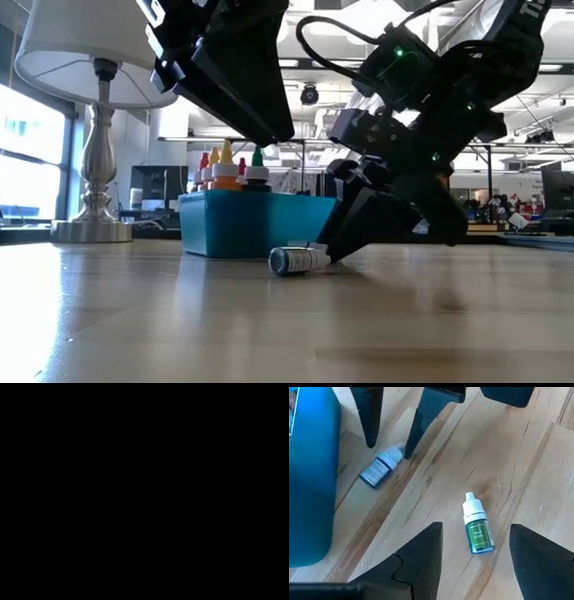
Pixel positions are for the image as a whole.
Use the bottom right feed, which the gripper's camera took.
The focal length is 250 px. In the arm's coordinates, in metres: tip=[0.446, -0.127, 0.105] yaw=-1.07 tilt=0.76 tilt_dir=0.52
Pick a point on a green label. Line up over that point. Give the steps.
Green label: pixel (477, 527)
Spot straight below the gripper: (474, 563)
Error right in the picture ≈ 0.003 m
Error up in the picture ≈ 0.024 m
Picture right, in the arm's axes = (cos(yaw), sin(yaw)) = (cos(-1.07), sin(-1.07)) = (0.480, -0.877)
Picture up, in the arm's axes = (-sin(yaw), cos(yaw)) = (0.877, 0.480)
Move = error right * picture right + error up * picture up = 0.003 * (0.480, -0.877) + 0.024 * (0.877, 0.480) = (0.022, 0.009) m
New position = tip + move = (0.446, -0.127) + (0.022, 0.009) = (0.468, -0.118) m
Distance to move = sqrt(0.022^2 + 0.009^2) = 0.024 m
Lined up before the move (within 0.02 m)? 0.024 >= 0.02, so no
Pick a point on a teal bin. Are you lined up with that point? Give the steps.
Teal bin: pixel (314, 469)
Spot straight below the gripper: (474, 563)
Error right in the picture ≈ -0.120 m
Error up in the picture ≈ 0.064 m
Picture right, in the arm's axes = (cos(yaw), sin(yaw)) = (cos(-1.07), sin(-1.07)) = (0.480, -0.877)
Picture up, in the arm's axes = (-sin(yaw), cos(yaw)) = (0.877, 0.480)
Move = error right * picture right + error up * picture up = -0.120 * (0.480, -0.877) + 0.064 * (0.877, 0.480) = (-0.001, 0.136) m
New position = tip + move = (0.446, -0.127) + (-0.001, 0.136) = (0.445, 0.009) m
Distance to move = sqrt((-0.001)^2 + 0.136^2) = 0.136 m
Lined up (within 0.02 m)? 0.136 >= 0.02, so no
